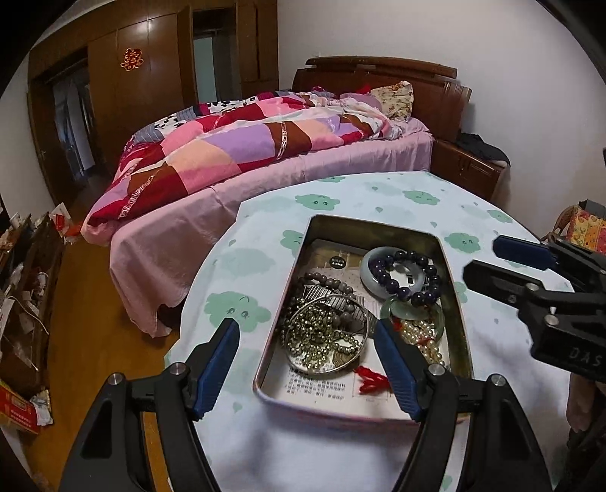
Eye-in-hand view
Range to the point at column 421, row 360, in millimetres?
approximately 78 millimetres
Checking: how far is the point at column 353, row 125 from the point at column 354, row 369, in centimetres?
approximately 126.3 centimetres
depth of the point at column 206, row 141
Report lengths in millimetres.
approximately 727 millimetres
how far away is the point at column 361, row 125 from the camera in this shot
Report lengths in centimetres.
approximately 111.4 centimetres
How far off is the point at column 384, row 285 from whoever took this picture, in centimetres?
approximately 21.1 centimetres
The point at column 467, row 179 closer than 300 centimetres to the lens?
yes
